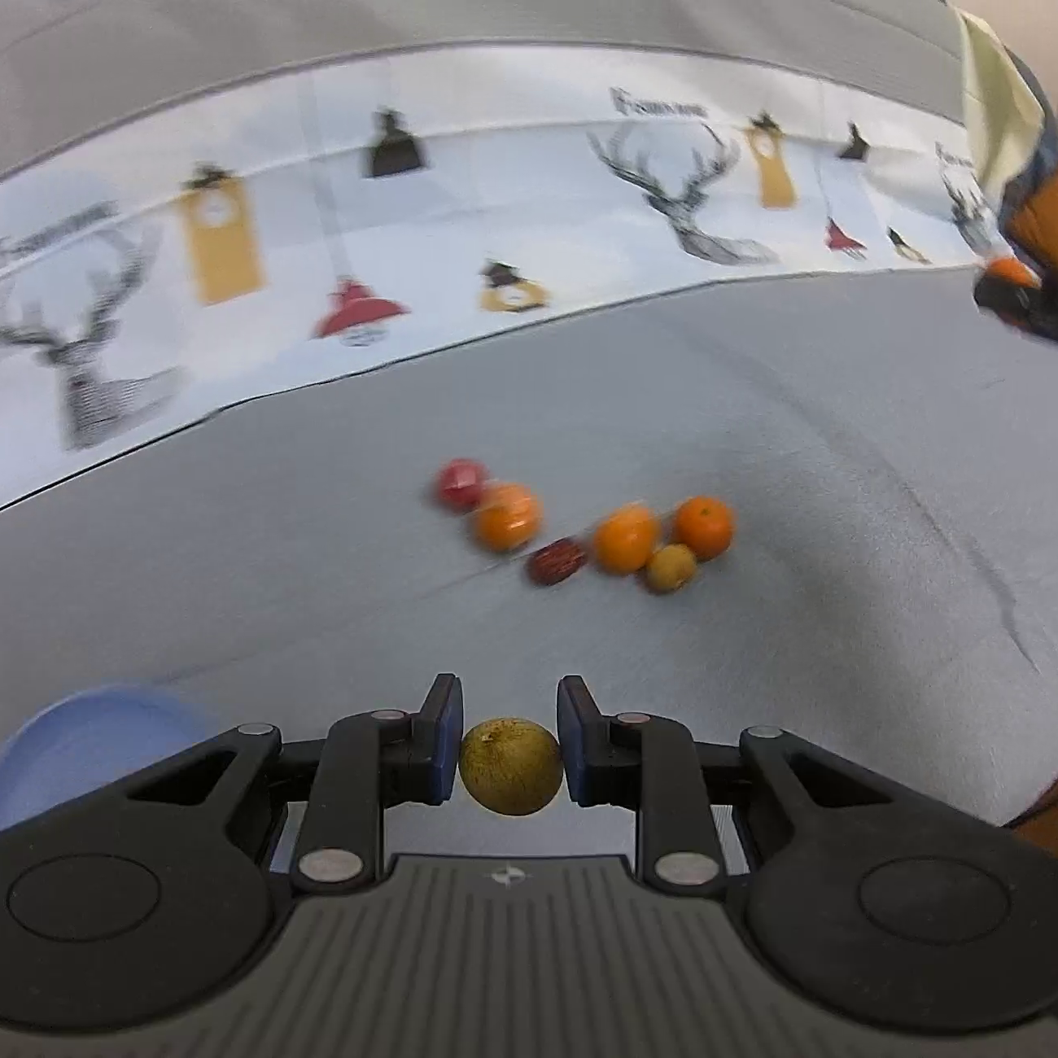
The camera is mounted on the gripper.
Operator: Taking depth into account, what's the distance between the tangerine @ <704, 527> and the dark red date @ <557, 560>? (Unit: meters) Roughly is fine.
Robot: 0.09 meters
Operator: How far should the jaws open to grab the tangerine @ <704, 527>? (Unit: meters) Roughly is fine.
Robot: 0.04 meters
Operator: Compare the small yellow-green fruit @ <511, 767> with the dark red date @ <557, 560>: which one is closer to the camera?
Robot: The small yellow-green fruit
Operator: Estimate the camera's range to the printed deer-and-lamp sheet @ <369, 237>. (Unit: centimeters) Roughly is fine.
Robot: 48 centimeters
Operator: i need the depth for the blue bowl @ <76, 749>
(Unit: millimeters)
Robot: 251 millimeters
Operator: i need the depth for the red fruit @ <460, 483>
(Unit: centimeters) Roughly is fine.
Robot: 36 centimeters
